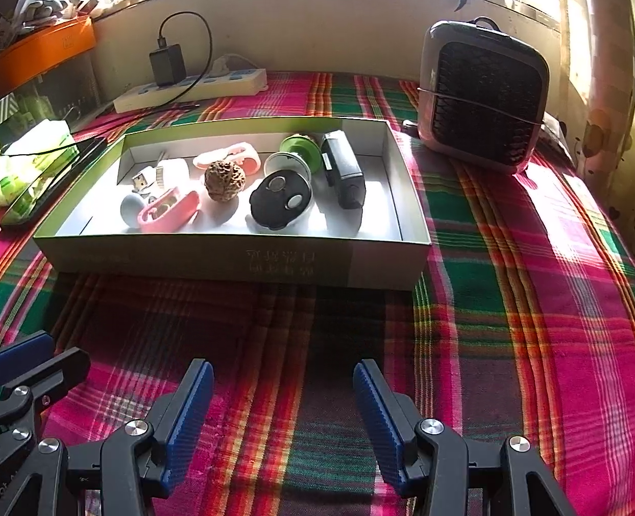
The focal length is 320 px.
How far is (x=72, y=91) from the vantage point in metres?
0.396

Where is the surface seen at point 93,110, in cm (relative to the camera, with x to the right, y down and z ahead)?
(-43.6, -31.4, 46.3)

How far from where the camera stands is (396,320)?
0.154 m

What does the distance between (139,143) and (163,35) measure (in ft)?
1.237

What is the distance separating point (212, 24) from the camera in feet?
1.391

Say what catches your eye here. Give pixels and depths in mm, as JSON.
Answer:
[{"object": "box", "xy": [201, 262], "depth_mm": 154}, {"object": "bare cloth", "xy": [512, 261], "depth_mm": 185}, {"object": "black bar", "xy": [342, 168], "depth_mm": 198}]

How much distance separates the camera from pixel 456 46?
0.195 m

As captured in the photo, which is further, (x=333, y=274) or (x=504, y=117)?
(x=504, y=117)

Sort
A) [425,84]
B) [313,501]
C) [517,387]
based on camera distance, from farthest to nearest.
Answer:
[425,84] > [517,387] > [313,501]

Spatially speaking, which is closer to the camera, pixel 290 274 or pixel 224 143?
pixel 290 274

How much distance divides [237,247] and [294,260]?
2.8cm

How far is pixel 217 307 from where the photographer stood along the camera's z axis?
15.7 centimetres

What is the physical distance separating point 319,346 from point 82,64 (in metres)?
0.668

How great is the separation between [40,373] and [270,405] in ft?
0.351

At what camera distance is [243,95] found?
39.3cm

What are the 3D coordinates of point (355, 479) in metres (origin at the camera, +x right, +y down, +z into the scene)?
(0.018, 0.087, 0.102)

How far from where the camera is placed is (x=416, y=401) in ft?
0.411

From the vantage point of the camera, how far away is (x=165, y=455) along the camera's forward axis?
6.0 cm
